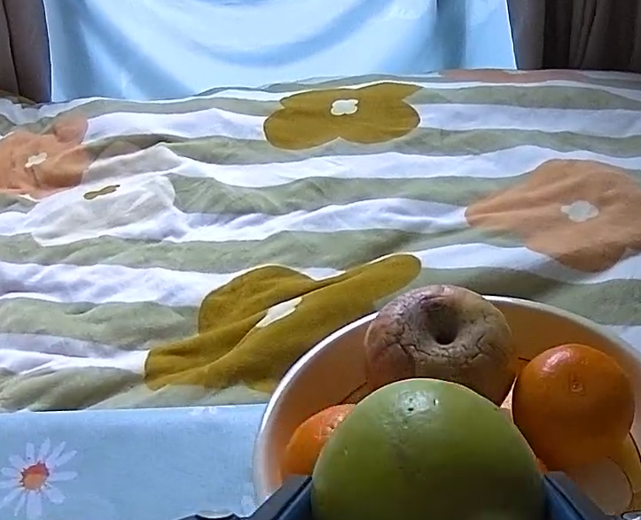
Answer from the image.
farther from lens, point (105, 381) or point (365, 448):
point (105, 381)
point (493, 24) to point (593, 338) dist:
1.348 metres
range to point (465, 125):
1.042 metres
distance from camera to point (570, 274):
0.700 metres
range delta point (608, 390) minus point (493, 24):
-1.221 metres
